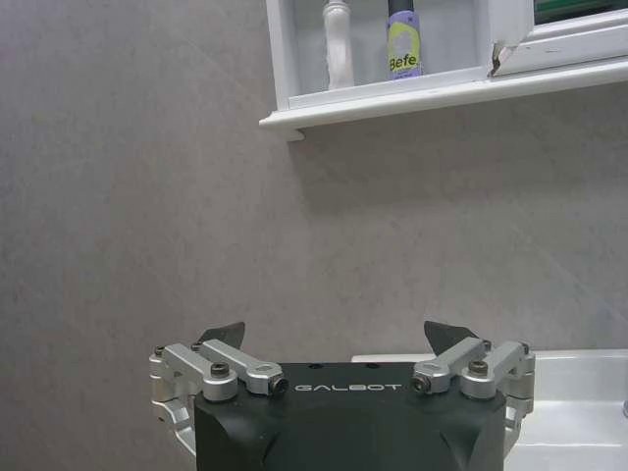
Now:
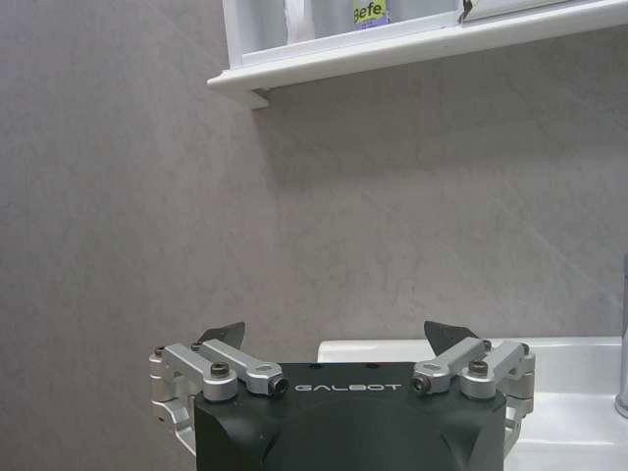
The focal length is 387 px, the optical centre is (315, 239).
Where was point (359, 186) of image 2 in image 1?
[388, 214]
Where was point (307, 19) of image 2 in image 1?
[347, 66]
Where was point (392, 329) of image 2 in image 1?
[418, 343]
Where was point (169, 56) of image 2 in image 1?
[208, 91]
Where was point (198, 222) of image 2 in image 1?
[234, 245]
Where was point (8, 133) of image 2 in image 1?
[46, 159]
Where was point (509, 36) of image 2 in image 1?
[531, 89]
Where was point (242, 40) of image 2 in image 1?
[289, 87]
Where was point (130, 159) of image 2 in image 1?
[168, 185]
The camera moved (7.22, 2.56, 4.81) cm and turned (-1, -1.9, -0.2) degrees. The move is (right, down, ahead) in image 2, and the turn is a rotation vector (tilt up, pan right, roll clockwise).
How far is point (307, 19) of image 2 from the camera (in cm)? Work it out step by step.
Match in image 1: (347, 66)
Lens distortion: small
Without the rotation = (347, 66) rotated by (1, 1.9, 0.2) degrees = (361, 57)
Shift in x = 361 - 307 = 54 px
Pixels from centre = 361 - 315 = 46 px
Depth = (focal length · move right - pixels from centre · move ahead) / shift = (387 · 7.22 - 46 · 4.81) / 54 = (2794.14 - 221.26) / 54 = 2572.88 / 54 = 47.6 cm
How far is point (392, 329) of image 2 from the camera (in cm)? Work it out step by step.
Match in image 1: (418, 343)
Lens distortion: small
Without the rotation = (418, 343) rotated by (1, 1.9, 0.2) degrees = (431, 337)
Shift in x = 431 - 392 = 39 px
Pixels from centre = 431 - 315 = 116 px
Depth = (focal length · move right - pixels from centre · move ahead) / shift = (387 · 7.22 - 116 · 4.81) / 39 = (2794.14 - 557.96) / 39 = 2236.18 / 39 = 57.3 cm
